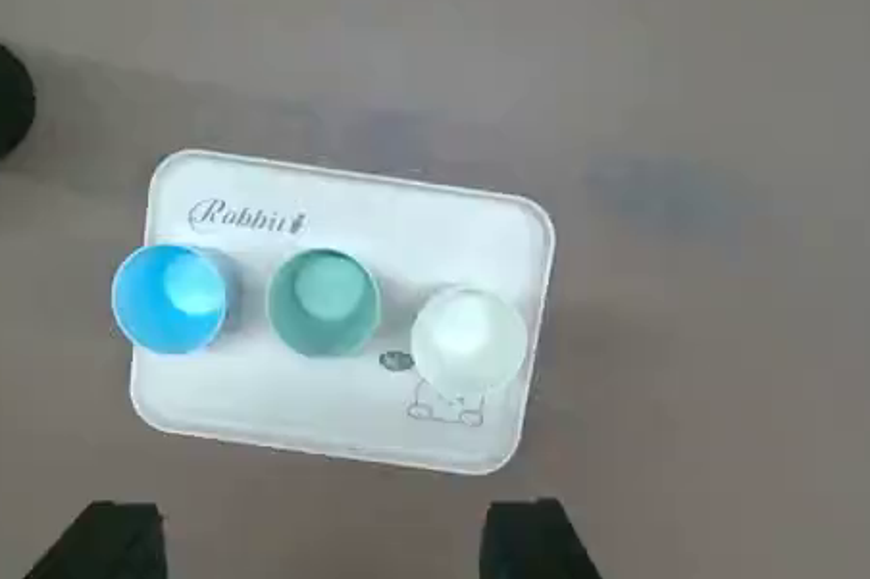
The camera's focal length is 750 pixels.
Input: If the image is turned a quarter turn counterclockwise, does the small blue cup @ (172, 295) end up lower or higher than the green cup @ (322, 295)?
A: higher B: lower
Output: B
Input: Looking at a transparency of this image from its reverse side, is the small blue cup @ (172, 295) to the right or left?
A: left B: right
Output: B
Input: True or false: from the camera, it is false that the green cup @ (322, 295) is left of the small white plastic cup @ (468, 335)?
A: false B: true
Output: A
